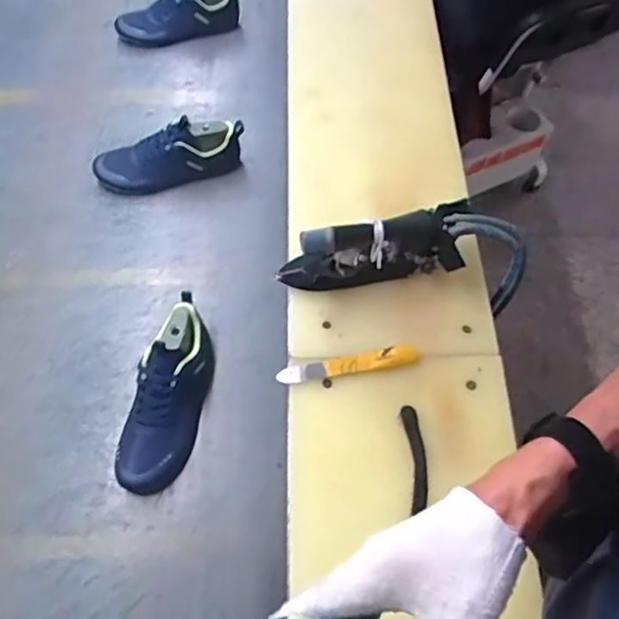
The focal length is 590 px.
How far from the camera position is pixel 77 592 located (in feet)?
2.251

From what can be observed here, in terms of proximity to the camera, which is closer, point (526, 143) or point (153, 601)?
point (153, 601)

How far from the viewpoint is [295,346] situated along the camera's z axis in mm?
768

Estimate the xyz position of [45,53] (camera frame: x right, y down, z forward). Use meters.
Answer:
(-0.502, -0.488, 1.100)

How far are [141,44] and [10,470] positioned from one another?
2.554 ft

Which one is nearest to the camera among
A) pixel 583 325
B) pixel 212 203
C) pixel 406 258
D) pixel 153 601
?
pixel 153 601

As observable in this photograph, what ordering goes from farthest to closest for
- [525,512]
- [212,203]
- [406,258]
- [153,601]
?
[212,203] > [406,258] > [153,601] > [525,512]

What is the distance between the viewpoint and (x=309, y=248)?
724mm

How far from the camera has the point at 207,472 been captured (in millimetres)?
738

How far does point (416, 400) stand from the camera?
725mm

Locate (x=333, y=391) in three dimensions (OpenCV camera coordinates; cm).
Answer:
(3.0, 9.8, 72.5)

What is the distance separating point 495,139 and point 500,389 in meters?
1.045

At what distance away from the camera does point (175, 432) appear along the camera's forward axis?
2.391 feet

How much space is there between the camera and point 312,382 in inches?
28.71

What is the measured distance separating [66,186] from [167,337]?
37.5 centimetres

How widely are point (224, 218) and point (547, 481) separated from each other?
65.1 cm

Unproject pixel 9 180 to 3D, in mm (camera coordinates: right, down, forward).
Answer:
(-473, -205, 926)

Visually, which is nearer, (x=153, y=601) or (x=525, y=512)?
(x=525, y=512)

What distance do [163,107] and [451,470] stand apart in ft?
2.483

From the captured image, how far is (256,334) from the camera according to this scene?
0.809 metres

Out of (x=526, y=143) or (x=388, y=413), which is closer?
(x=388, y=413)

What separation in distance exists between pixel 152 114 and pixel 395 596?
0.893m

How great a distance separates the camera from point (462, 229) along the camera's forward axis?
755mm
